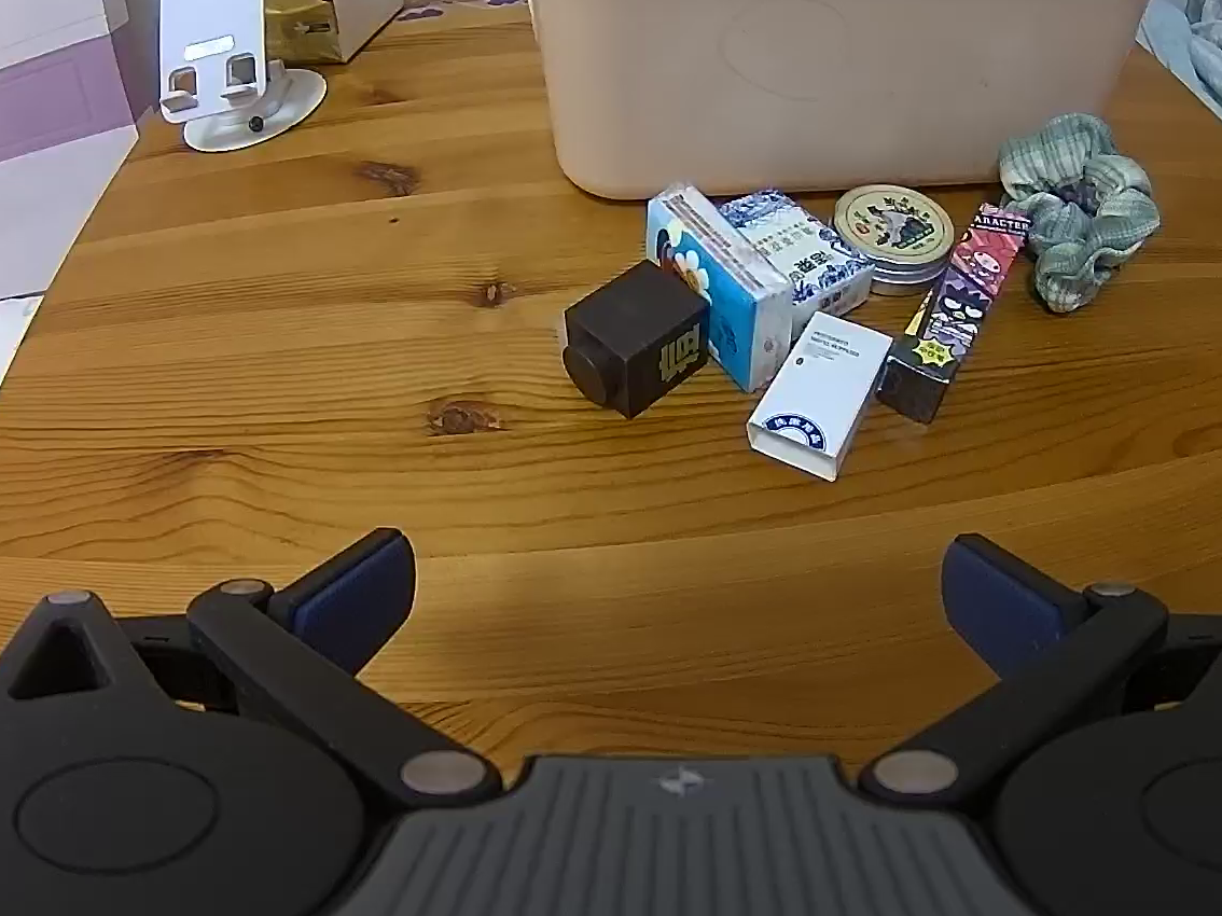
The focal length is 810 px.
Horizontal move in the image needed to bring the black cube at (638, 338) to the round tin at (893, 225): right.
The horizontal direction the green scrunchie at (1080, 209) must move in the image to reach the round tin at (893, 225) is left.
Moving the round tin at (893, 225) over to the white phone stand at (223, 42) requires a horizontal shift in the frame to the left.
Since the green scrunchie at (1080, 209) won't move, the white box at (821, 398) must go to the right in the image to meet it.
